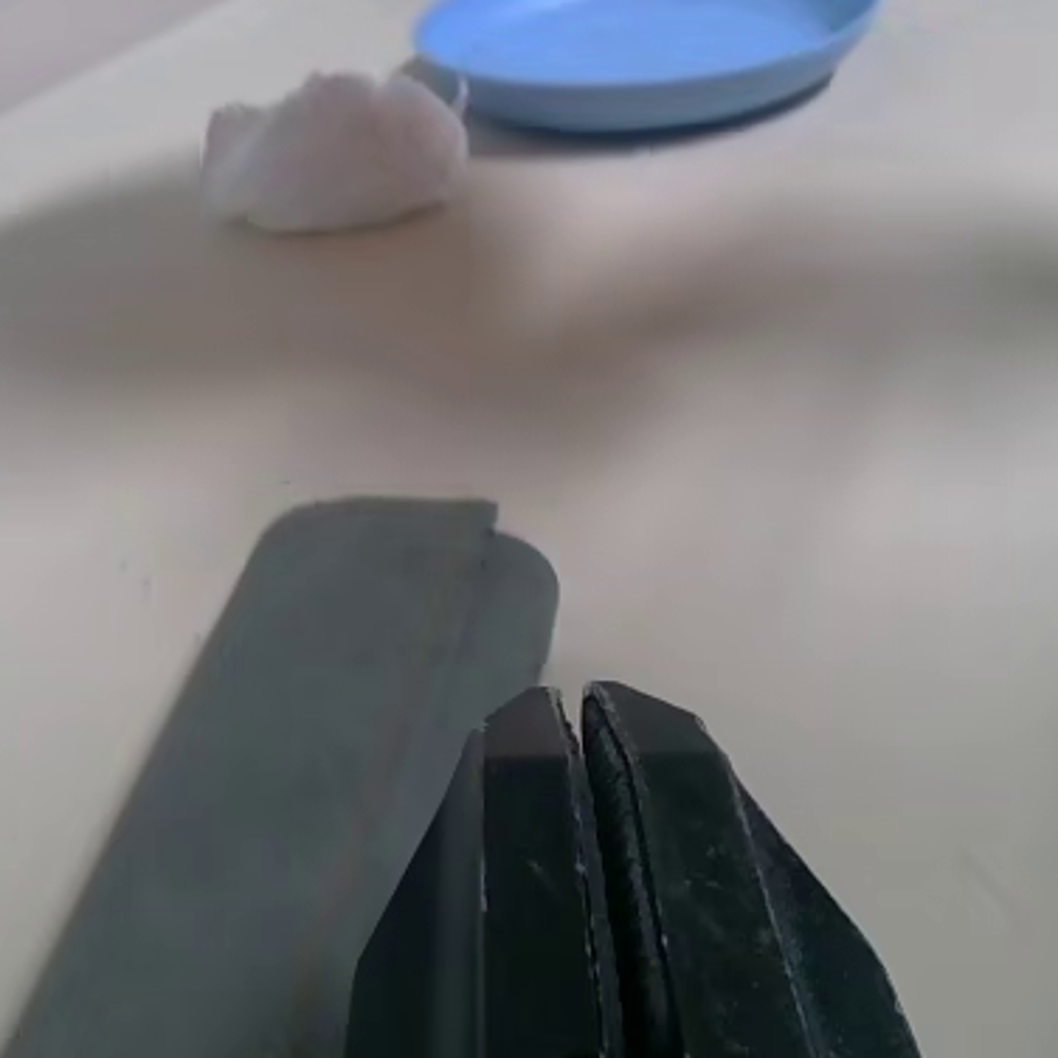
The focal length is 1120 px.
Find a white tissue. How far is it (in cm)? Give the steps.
Location: (353, 153)
Edges: (204, 153), (465, 153)
Apparent size = 465 - 204 = 261 px
Actual size ≈ 9.0 cm
Depth = focal length · actual size / apparent size = 1120 · 9.0 / 261 = 38.6 cm
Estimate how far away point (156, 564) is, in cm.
25.2
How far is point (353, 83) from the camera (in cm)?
36.8
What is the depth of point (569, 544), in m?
0.24
